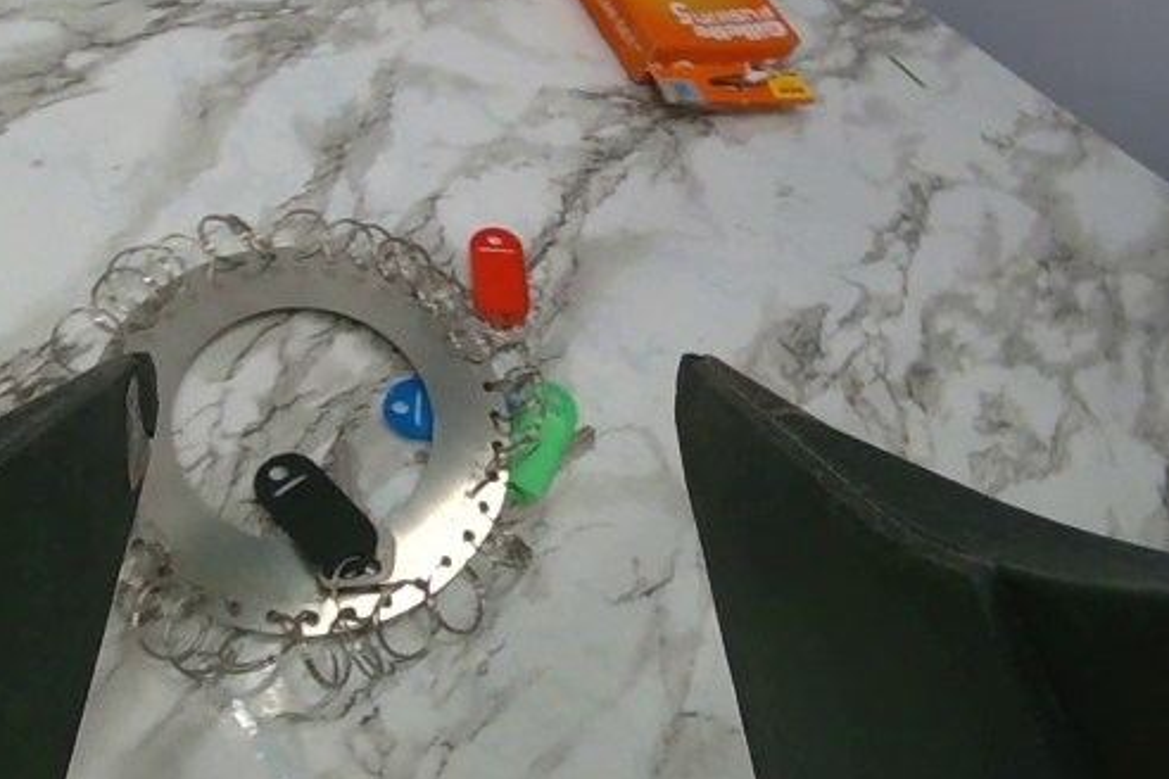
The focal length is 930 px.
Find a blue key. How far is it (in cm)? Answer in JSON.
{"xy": [407, 404], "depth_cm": 32.7}
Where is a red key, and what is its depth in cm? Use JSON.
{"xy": [497, 257], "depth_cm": 36.4}
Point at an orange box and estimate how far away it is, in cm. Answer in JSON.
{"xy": [692, 27], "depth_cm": 48.0}
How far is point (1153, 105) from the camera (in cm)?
58.6
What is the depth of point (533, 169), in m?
0.42
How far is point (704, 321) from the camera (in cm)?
39.0
